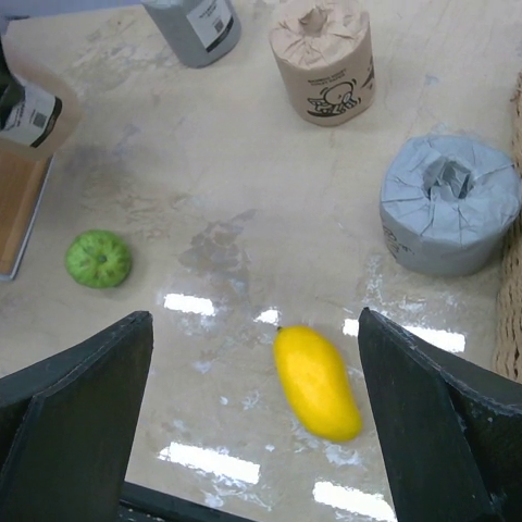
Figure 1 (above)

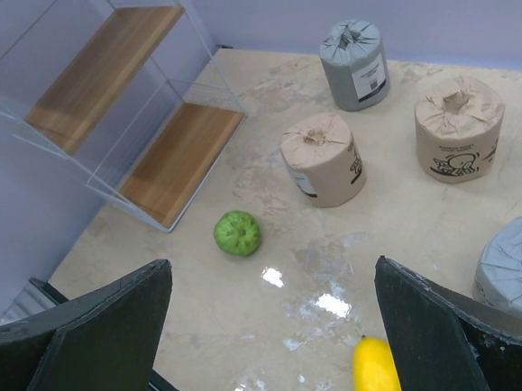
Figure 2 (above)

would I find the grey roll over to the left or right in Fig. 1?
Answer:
right
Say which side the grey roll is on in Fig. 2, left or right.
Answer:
right
